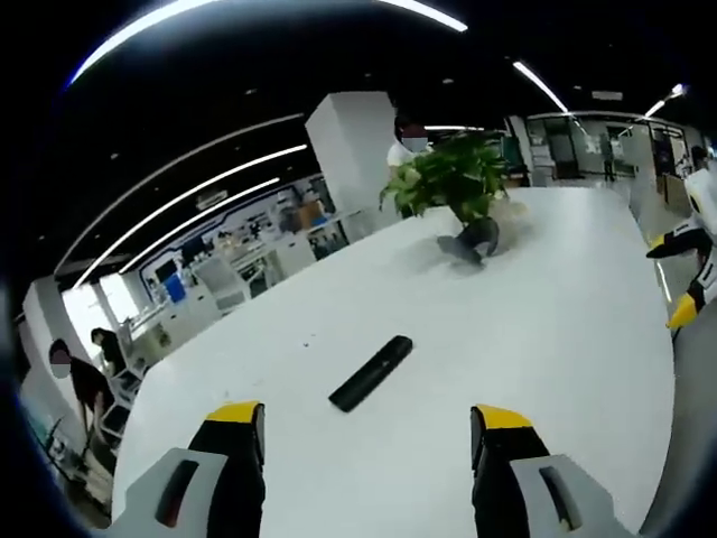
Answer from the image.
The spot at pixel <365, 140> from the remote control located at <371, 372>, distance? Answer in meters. 3.17 metres
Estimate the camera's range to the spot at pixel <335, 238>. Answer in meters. 3.48 metres
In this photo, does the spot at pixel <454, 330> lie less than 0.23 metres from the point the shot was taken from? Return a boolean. false
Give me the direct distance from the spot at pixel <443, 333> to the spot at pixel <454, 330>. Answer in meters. 0.02 metres
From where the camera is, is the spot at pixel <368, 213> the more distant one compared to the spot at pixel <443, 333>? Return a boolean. true
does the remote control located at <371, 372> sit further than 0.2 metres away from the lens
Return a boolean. true
